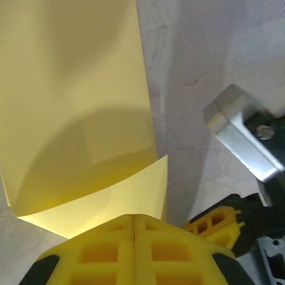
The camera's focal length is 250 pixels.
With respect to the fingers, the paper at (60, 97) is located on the left.
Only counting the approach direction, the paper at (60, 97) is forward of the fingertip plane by 4 centimeters.
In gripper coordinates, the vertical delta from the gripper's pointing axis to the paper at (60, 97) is 4 centimeters up.
